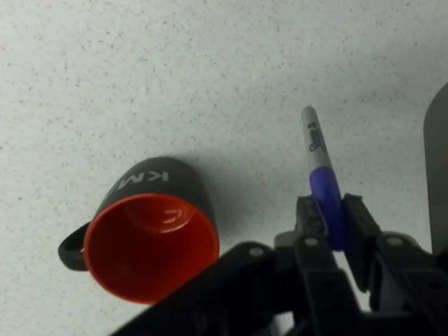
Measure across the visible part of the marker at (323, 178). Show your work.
Physical span ≈ 1.2 cm
Edges: (310, 182), (335, 175)
Apparent span = √((335 - 310)² + (182 - 175)²) = 26 px
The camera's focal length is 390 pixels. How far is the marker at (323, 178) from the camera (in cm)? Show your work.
Depth = focal length × physical span / apparent span = 390 × 1.2 / 26 = 18.0 cm
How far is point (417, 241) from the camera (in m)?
0.409
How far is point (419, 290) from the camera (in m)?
0.096
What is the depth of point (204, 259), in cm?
29.0
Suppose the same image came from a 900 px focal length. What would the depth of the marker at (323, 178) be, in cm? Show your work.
Depth = focal length × physical span / apparent span = 900 × 1.2 / 26 = 41.5 cm
